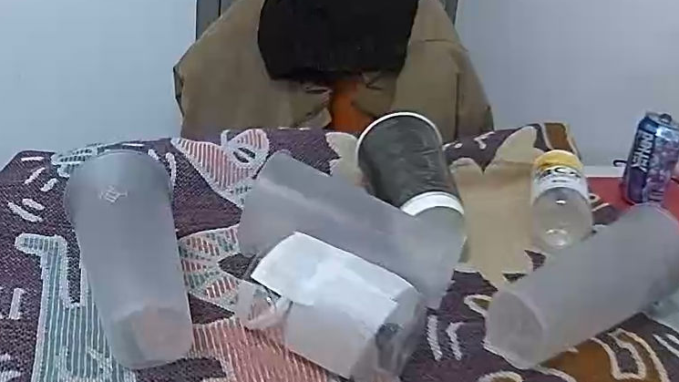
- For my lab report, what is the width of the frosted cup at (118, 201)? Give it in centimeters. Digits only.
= 6.5
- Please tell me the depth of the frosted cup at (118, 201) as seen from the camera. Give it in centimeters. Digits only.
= 38.2
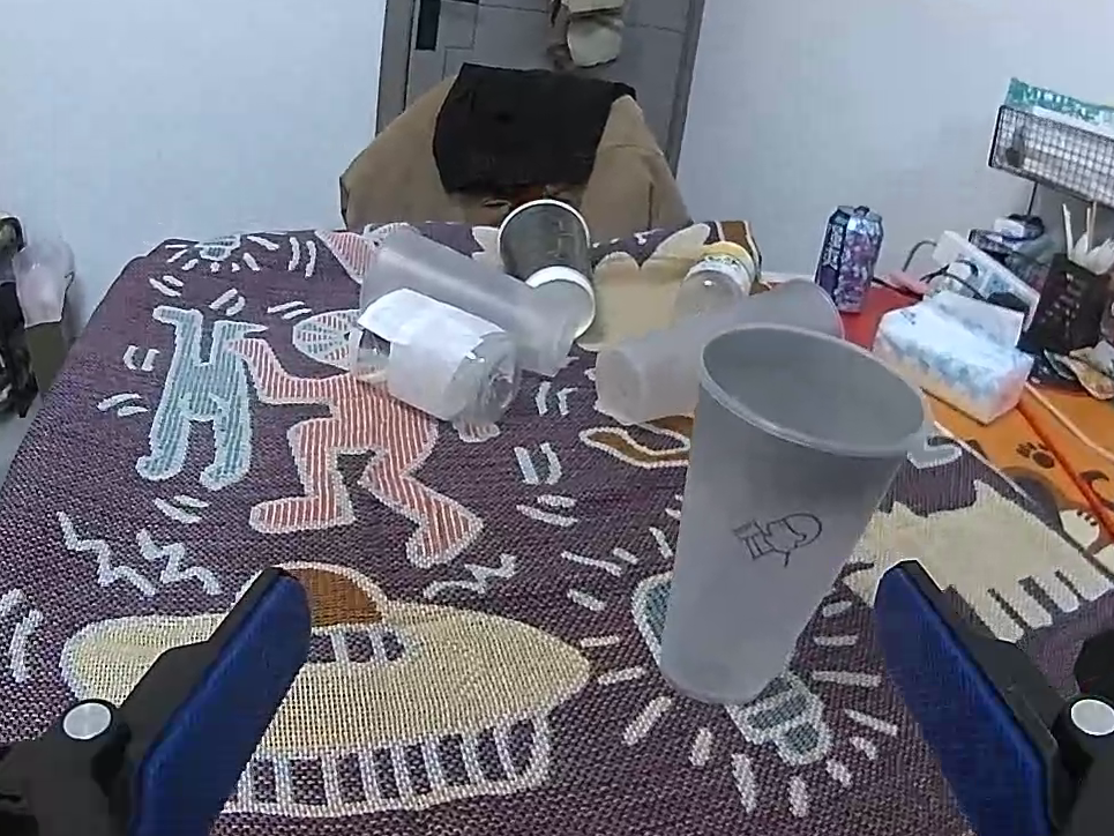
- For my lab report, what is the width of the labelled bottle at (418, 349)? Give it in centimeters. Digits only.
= 6.9
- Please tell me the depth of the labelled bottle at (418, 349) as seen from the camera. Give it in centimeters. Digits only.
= 43.8
